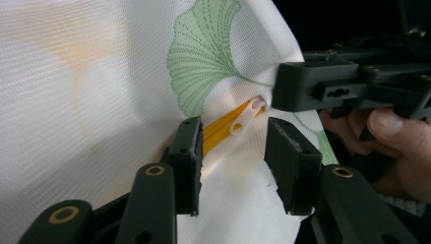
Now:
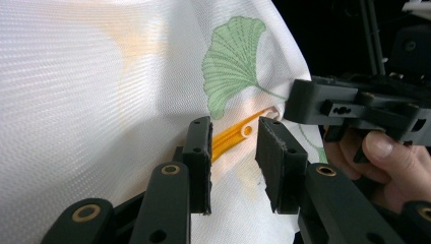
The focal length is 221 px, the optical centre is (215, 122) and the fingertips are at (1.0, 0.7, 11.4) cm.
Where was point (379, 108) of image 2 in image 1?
[385, 84]
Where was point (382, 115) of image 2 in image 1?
[388, 92]
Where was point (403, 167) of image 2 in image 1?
[414, 144]
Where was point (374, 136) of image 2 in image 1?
[380, 114]
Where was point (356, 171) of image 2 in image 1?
[366, 146]
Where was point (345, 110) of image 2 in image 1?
[342, 91]
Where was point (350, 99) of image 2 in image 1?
[349, 76]
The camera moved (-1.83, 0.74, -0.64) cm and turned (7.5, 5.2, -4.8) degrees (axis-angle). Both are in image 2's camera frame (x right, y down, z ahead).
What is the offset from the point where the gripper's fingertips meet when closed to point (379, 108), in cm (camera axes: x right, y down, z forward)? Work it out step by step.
Same point in image 1: (385, 84)
Lens distortion: small
With the camera's turn undone = (385, 84) rotated by (-7.5, -5.2, 4.8) degrees = (355, 127)
Parallax in x = 355 - 379 = -24 px
Pixels from centre = 355 - 215 = 140 px
Depth = (focal length * move right - pixels from centre * move ahead) / parallax = (221 * (-1.83) - 140 * (-0.64)) / (-24) = (-404.43 - (-89.6)) / (-24) = -314.83 / (-24) = 13.1 cm
Right of the camera = (x - centre x) * depth / focal length = (379 - 215) * 13.1 / 221 = 9.7 cm
Down from the camera = (y - centre y) * depth / focal length = (108 - 122) * 13.1 / 221 = -0.8 cm
Offset = (right, down, depth) - fingertips = (9.7, -0.8, 13.1) - (1.0, 0.7, 11.4) = (8.7, -1.5, 1.7) cm
Is that point where the fingertips would close? no
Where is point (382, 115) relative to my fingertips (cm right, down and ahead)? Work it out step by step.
Same point in image 1: (388, 92)
Lens distortion: small
With the camera's turn undone = (388, 92) rotated by (-7.5, -5.2, 4.8) degrees = (358, 135)
Parallax in x = 358 - 382 = -24 px
Pixels from centre = 358 - 215 = 143 px
Depth = (focal length * move right - pixels from centre * move ahead) / parallax = (221 * (-1.83) - 143 * (-0.64)) / (-24) = (-404.43 - (-91.52)) / (-24) = -312.91 / (-24) = 13.0 cm
Right of the camera = (x - centre x) * depth / focal length = (382 - 215) * 13.0 / 221 = 9.8 cm
Down from the camera = (y - centre y) * depth / focal length = (115 - 122) * 13.0 / 221 = -0.4 cm
Offset = (right, down, depth) - fingertips = (9.8, -0.4, 13.0) - (1.0, 0.7, 11.4) = (8.8, -1.1, 1.6) cm
Is that point where the fingertips would close? no
